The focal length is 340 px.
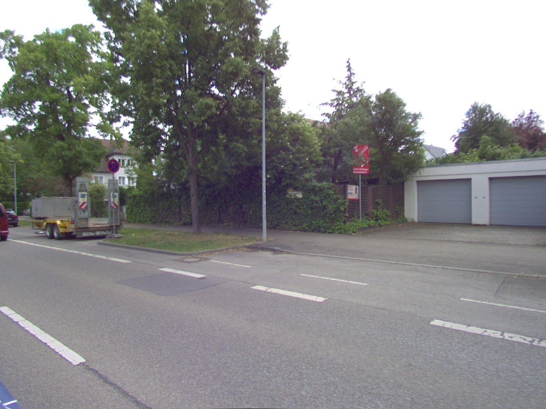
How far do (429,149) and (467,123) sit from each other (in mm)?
18858

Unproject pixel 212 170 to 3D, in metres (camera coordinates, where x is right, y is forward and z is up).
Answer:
(-2.95, 16.23, 1.58)

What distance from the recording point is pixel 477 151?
3009cm

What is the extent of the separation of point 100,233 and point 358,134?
492 inches

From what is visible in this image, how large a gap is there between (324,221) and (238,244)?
414cm

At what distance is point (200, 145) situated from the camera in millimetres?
16616

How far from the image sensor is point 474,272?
7.38 metres

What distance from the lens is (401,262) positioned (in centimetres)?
851

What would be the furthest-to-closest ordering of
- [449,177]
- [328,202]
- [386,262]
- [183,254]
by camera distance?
[449,177], [328,202], [183,254], [386,262]

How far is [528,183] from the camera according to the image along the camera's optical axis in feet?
47.2

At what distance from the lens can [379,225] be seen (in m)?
15.2

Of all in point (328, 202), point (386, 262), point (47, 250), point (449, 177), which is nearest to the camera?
point (386, 262)

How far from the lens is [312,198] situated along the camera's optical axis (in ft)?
48.2

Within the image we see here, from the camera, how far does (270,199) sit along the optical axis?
636 inches

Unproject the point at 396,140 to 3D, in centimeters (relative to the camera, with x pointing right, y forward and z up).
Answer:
(523, 1484, 266)

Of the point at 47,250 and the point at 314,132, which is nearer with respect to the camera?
the point at 47,250

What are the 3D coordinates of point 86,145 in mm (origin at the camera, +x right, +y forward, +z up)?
(-14342, 25401, 4414)

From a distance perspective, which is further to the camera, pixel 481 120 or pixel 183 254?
pixel 481 120

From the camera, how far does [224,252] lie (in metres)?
10.7

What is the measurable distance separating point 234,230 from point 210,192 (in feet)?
11.2

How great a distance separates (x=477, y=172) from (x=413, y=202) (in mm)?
2959

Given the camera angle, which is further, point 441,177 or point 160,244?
point 441,177

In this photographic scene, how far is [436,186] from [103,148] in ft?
80.5
